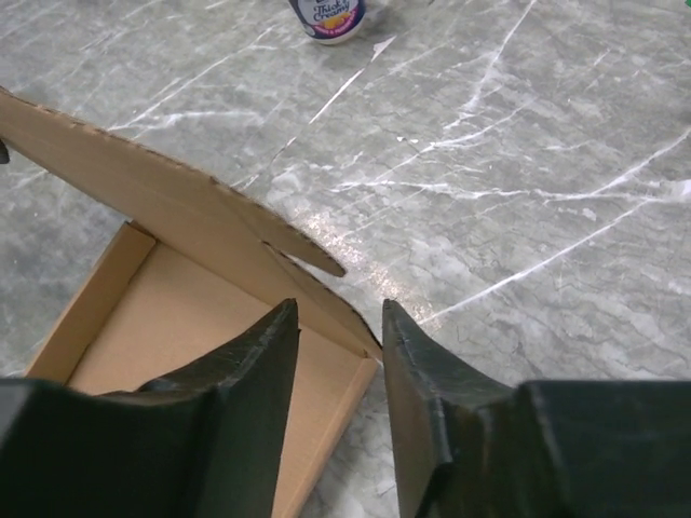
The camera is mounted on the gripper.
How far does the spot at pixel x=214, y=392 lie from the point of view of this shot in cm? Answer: 7.0 cm
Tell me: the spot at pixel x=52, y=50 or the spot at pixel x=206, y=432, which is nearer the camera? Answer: the spot at pixel x=206, y=432
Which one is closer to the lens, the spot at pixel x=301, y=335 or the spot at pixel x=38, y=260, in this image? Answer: the spot at pixel x=301, y=335
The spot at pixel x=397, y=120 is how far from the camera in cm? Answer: 30.7 cm
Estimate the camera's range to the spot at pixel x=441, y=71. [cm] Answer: 31.3 cm
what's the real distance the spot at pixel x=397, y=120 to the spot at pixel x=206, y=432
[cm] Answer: 28.0 cm
